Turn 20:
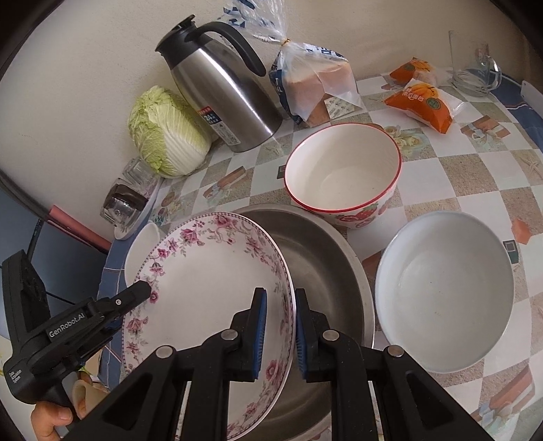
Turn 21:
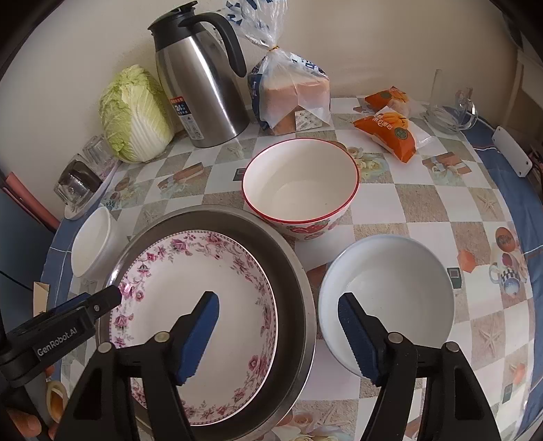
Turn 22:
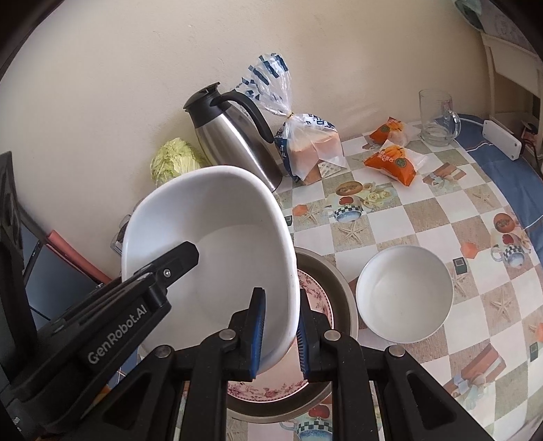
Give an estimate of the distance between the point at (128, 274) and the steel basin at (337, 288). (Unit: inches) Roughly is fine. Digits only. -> 8
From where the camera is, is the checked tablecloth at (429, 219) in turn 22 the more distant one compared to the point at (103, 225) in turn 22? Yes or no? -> no
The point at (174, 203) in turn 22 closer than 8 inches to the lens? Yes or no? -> yes
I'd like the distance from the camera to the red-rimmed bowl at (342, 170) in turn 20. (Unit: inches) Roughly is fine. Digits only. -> 10
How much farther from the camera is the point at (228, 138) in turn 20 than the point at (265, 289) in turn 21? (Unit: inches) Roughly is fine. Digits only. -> 8
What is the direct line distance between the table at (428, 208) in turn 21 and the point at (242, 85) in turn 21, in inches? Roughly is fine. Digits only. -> 15
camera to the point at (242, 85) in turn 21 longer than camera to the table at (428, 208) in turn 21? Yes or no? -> yes
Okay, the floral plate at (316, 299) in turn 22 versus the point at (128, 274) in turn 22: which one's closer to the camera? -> point at (128, 274) in turn 22
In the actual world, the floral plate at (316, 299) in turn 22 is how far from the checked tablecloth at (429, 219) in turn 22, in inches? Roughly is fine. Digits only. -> 9
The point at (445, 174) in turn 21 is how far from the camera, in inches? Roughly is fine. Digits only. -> 9
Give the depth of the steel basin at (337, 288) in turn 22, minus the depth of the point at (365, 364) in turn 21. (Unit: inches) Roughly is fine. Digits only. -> 6
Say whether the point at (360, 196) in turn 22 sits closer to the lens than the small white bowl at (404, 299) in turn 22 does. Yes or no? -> no
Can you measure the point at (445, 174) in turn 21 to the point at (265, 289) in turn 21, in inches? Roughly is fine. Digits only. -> 12
